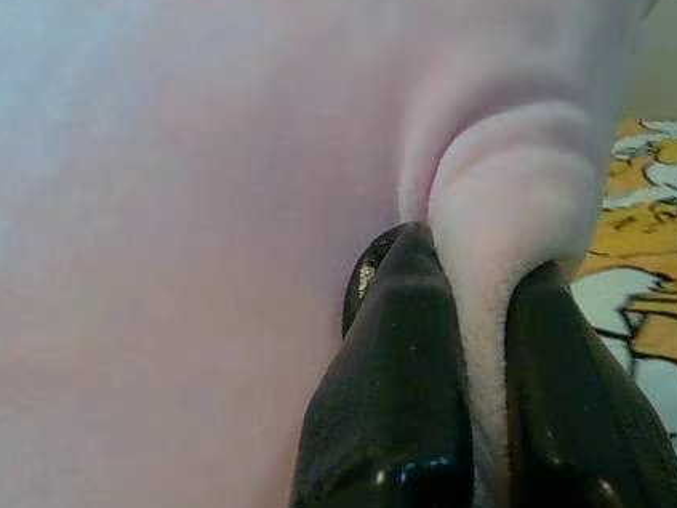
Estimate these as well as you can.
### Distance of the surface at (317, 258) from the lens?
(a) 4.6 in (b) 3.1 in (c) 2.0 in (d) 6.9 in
a

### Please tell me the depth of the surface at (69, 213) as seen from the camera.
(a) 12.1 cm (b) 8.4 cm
a

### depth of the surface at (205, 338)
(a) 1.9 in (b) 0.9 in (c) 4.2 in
c

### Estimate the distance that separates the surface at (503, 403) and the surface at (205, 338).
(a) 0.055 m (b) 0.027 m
a

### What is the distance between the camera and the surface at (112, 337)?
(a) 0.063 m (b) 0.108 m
b

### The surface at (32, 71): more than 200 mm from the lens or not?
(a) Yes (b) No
b

